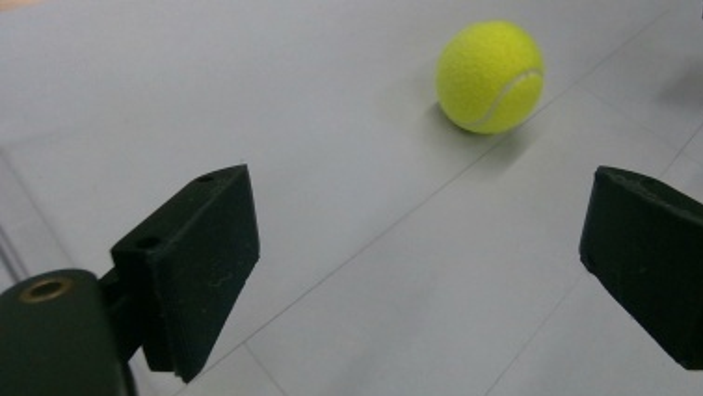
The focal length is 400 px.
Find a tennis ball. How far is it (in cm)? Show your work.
Position in the image: (488, 77)
Edges: (436, 78), (543, 78)
Span in the image = 543 - 436 = 107 px
Actual span ≈ 6.3 cm
Distance from the camera = focal length × actual span / span in the image = 400 × 6.3 / 107 = 23.6 cm
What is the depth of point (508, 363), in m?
0.188
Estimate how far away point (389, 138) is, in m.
0.257
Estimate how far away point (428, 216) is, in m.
0.227
